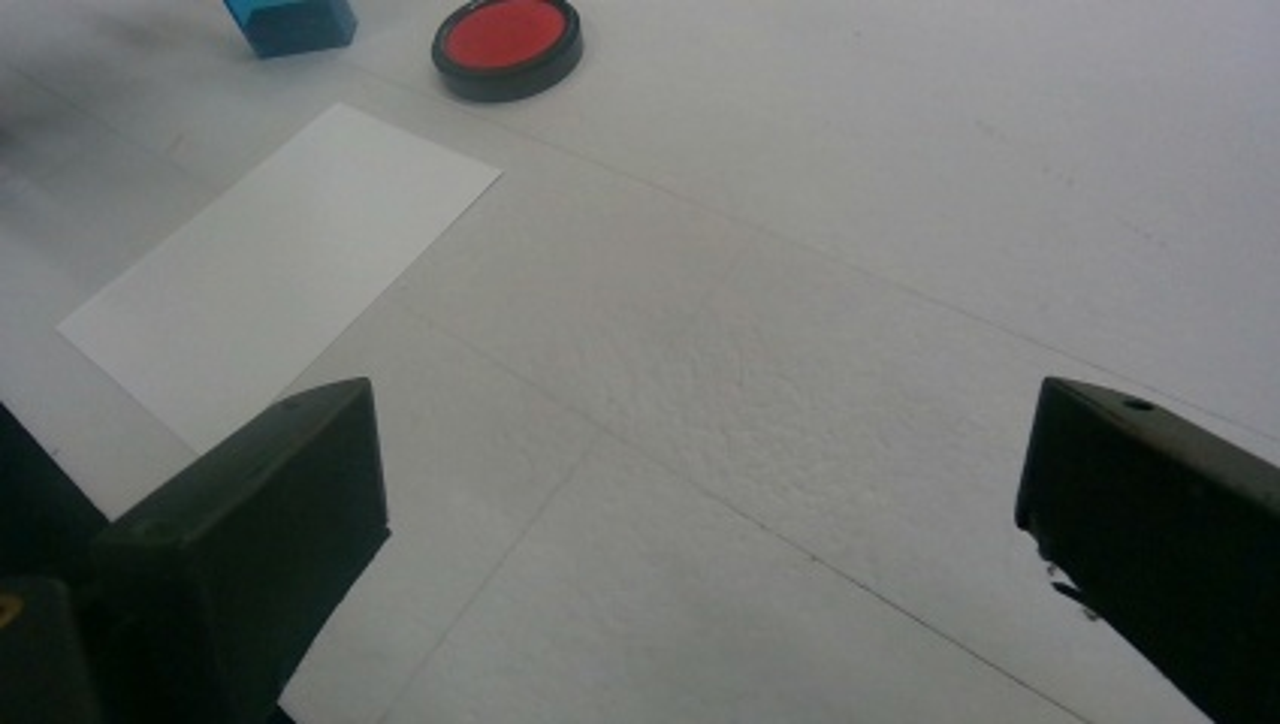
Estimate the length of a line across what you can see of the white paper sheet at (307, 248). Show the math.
Real span: about 14.6 cm
Edges: (130, 391), (436, 146)
Span in the image = sqrt((436 - 130)^2 + (391 - 146)^2) = 392 px
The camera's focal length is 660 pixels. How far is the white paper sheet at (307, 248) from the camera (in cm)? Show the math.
Depth = focal length * real span / span in the image = 660 * 14.6 / 392 = 24.6 cm
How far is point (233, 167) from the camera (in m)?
0.287
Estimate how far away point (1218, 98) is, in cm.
23.6
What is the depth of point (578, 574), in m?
0.175
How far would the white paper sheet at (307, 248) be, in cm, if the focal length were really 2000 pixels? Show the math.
Depth = focal length * real span / span in the image = 2000 * 14.6 / 392 = 74.5 cm
